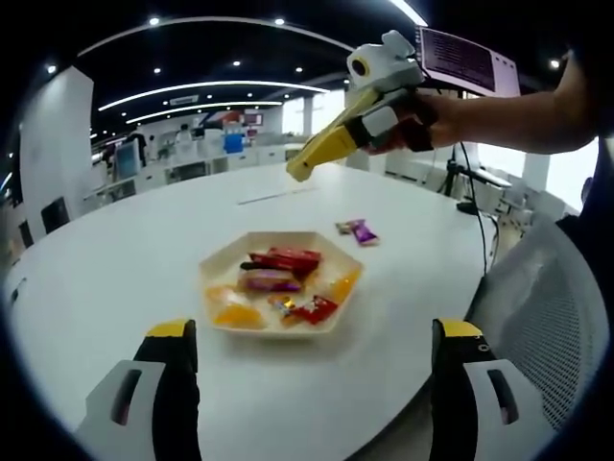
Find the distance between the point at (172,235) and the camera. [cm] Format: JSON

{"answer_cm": 37.9}

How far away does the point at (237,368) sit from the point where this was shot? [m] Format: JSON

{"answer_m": 0.154}

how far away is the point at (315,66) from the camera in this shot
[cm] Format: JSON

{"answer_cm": 363.2}

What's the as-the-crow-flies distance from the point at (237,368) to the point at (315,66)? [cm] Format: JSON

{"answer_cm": 540.2}

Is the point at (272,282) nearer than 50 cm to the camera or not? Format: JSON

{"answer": true}

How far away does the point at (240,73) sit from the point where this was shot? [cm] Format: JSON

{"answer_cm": 361.4}

